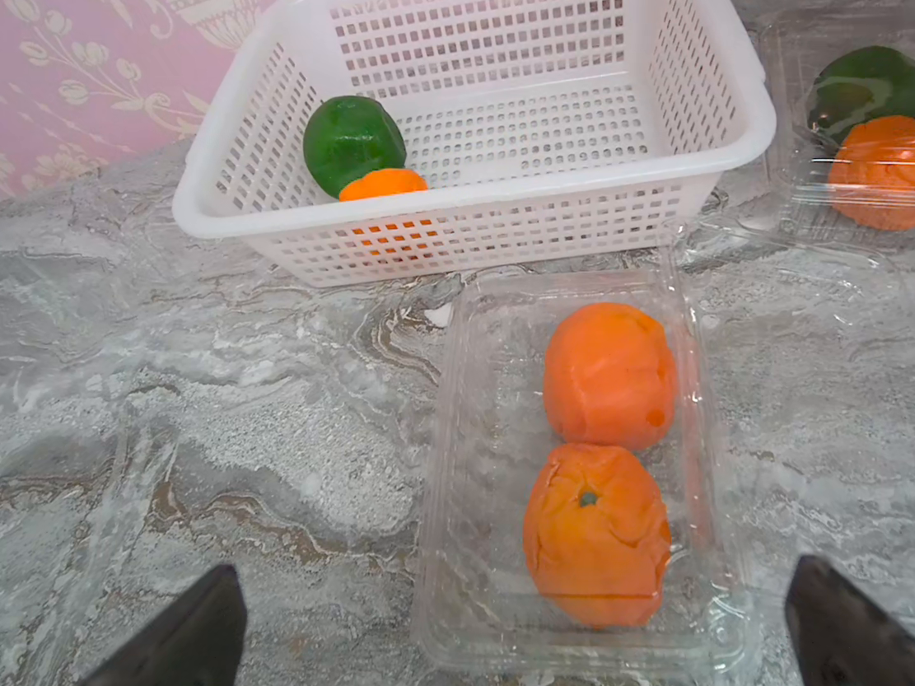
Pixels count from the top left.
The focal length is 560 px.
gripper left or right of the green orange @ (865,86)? left
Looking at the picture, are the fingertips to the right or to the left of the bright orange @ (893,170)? left
